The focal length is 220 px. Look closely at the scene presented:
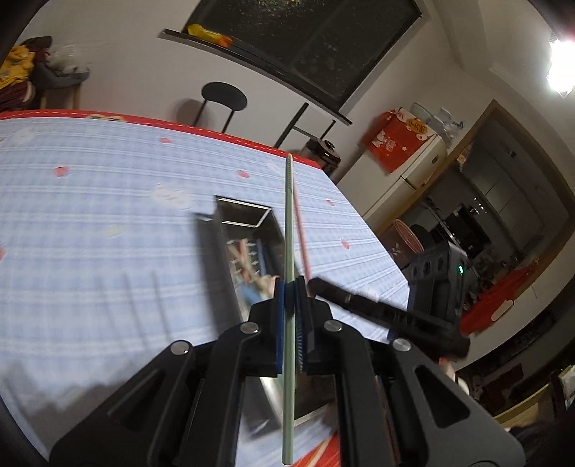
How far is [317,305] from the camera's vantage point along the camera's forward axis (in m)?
0.095

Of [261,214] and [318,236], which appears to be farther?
[318,236]

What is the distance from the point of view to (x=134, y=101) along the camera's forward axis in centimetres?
79.6

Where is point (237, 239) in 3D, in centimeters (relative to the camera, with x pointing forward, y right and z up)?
(31.3, -7.3, -1.3)

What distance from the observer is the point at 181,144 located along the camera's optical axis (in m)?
0.393

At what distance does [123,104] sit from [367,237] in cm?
128.6

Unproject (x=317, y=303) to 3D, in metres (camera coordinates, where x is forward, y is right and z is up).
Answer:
(0.096, 0.014, -0.033)

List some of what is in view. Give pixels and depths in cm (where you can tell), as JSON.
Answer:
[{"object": "red box", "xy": [403, 140], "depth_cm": 158.9}, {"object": "steel tray", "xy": [216, 237]}, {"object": "long pale green utensil", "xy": [288, 230]}, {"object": "black chair", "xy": [225, 95], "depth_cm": 90.7}]

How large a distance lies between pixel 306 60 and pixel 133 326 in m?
1.668

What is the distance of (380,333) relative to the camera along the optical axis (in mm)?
348

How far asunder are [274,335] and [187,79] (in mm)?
1267

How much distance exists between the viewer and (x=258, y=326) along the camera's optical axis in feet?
0.262

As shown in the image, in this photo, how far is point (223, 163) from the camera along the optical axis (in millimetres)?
434

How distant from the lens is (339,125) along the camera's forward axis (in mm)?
1689

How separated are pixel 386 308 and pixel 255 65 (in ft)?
4.338

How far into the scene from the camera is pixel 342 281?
0.392 meters

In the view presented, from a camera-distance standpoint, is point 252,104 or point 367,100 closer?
point 252,104

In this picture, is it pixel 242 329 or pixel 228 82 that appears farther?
pixel 228 82
